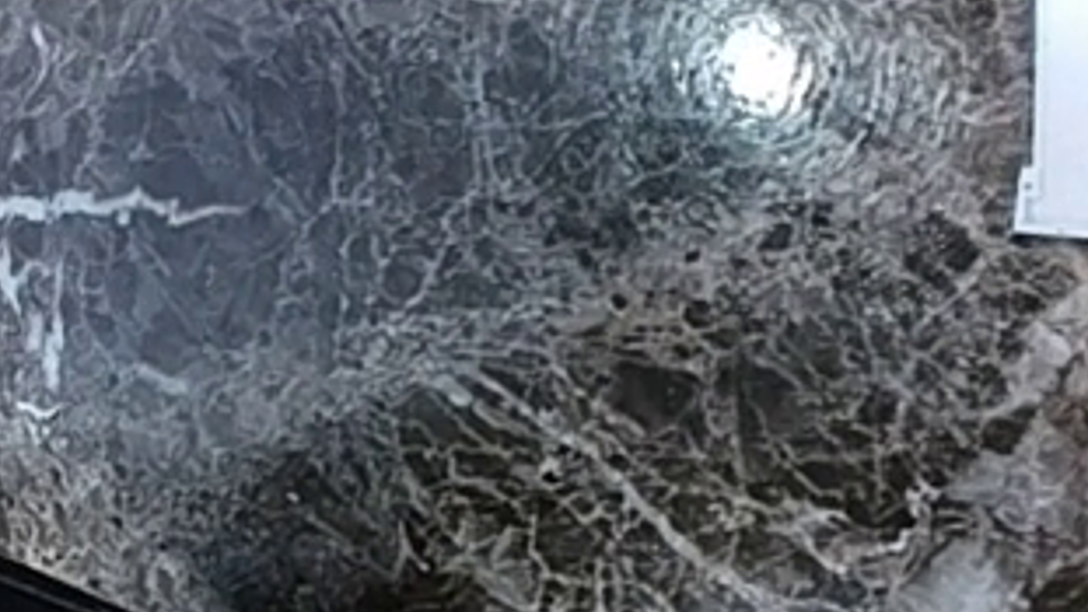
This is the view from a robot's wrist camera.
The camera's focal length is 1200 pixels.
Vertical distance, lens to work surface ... 5.4 in
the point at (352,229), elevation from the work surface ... 0.0 in
